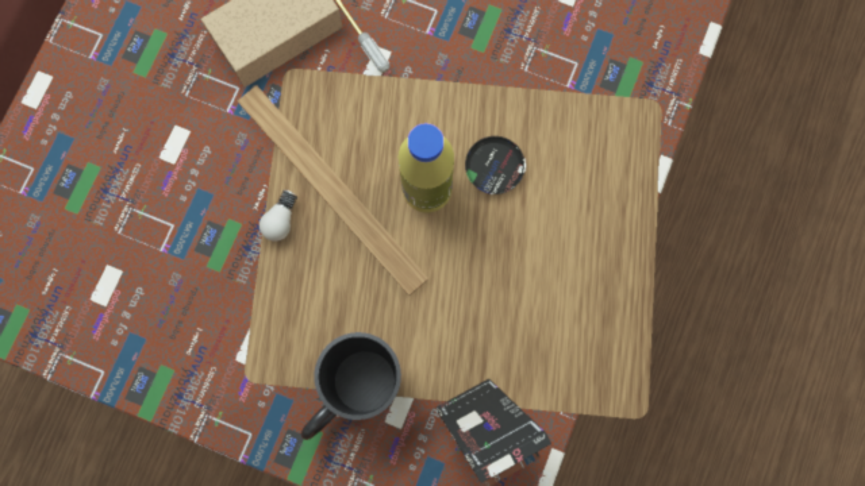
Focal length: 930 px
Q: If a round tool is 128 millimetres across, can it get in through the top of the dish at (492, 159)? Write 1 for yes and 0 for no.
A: 0
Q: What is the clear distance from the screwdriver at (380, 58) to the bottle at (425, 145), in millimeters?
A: 104 millimetres.
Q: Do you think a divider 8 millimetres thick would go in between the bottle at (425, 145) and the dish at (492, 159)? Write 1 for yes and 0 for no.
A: 1
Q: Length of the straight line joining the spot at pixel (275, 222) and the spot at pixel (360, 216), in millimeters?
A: 84 millimetres.
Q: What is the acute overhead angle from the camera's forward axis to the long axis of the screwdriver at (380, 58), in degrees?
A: 33°.
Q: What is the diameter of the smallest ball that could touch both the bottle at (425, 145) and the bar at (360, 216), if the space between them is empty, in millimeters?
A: 35 millimetres.
